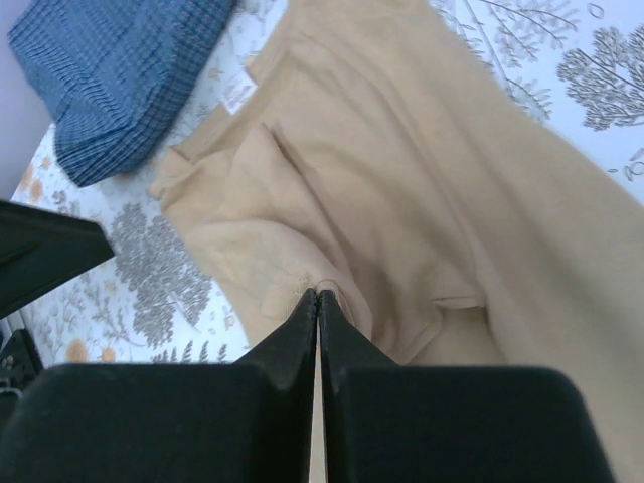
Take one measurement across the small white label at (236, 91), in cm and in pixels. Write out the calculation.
Real size ≈ 3.0 cm
Edges: (224, 104), (250, 78)
Size in the image = √((250 - 224)² + (104 - 78)²) = 37 px
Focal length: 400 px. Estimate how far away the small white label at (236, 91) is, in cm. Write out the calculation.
Depth = focal length × real size / size in the image = 400 × 3.0 / 37 = 32.4 cm
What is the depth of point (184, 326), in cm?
32.8
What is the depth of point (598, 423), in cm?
18.1
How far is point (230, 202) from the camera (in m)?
0.279
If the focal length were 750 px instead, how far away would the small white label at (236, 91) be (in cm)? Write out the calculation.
Depth = focal length × real size / size in the image = 750 × 3.0 / 37 = 60.8 cm
